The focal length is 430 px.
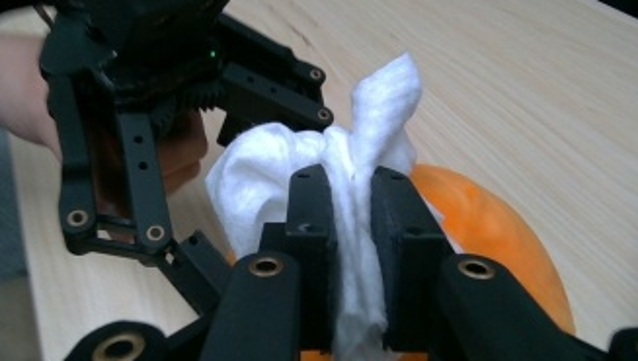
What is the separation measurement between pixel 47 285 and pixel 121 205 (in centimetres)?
12.6

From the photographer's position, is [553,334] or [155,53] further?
[155,53]

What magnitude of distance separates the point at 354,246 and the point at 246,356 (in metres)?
0.041

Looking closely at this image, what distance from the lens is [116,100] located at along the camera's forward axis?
13.9 centimetres

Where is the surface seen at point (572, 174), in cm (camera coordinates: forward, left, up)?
(30.6, -18.0, 0.4)

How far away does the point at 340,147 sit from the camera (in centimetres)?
10.7

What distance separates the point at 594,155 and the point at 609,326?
13.8 cm

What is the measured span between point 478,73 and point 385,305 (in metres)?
0.349

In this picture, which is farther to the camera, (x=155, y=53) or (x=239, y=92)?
(x=239, y=92)

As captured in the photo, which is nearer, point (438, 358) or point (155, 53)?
point (438, 358)

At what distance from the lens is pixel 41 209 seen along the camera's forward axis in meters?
0.266

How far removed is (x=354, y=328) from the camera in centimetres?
7.9

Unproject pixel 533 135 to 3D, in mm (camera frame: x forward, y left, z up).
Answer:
(331, -165, 35)

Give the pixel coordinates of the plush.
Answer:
[484, 227]

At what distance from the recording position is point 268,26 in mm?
422

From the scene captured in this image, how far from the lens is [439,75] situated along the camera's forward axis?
0.378 metres

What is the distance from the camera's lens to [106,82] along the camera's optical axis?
138 mm

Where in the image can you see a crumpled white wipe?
(359,176)

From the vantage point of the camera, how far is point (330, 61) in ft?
1.266
